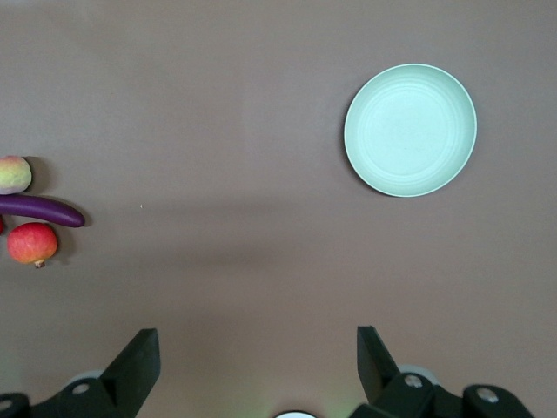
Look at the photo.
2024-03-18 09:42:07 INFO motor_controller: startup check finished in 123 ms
[request] What depth would a depth sensor at the camera report for the green plate at (410,130)?
[reply] Somewhere near 59.0 centimeters.
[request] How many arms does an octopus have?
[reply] An octopus has eight arms.
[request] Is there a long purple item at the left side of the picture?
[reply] Yes, there is.
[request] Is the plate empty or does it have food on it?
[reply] Empty
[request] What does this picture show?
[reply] A pale green plate sits on a plain greyish-brown surface, with a peach, an eggplant and a pomegranate at the left edge and black gripper parts along the bottom.
[request] Roughly how far is the spot at (199,124) from the green plate at (410,130) in the actual scene?
[reply] About 37.7 centimeters, straight-line.
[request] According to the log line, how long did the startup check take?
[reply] The startup check took 123 ms.
